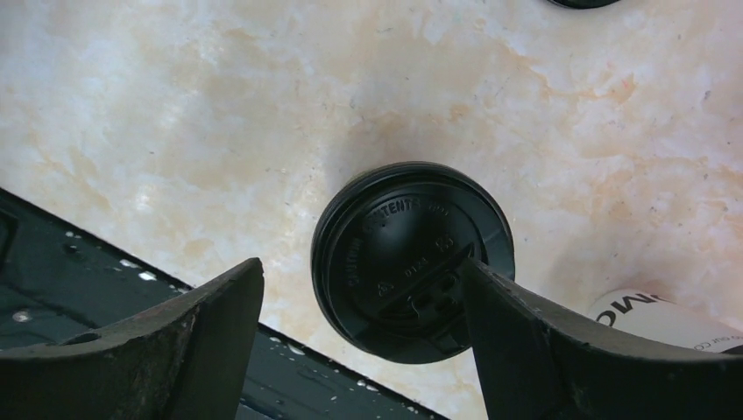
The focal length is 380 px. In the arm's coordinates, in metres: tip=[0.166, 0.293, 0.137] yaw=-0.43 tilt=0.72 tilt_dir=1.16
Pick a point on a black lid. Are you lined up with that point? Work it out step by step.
Black lid: pixel (411, 219)
Where the gripper would land if it went straight down: (361, 262)
Gap right in the image ≈ 0.019 m
Gap up in the image ≈ 0.018 m
Image right, in the arm's axes = (cos(yaw), sin(yaw)) = (cos(-0.43), sin(-0.43)) = (0.909, -0.417)
Image up, in the arm's axes = (-sin(yaw), cos(yaw)) = (0.417, 0.909)
Move = gap right * image right + gap up * image up = 0.019 * (0.909, -0.417) + 0.018 * (0.417, 0.909) = (0.025, 0.008) m
New position = tip + move = (0.166, 0.293) + (0.025, 0.008) = (0.191, 0.301) m
Distance to move = sqrt(0.025^2 + 0.008^2) = 0.026 m
Lined up (within 0.02 m)? 0.026 >= 0.02, so no
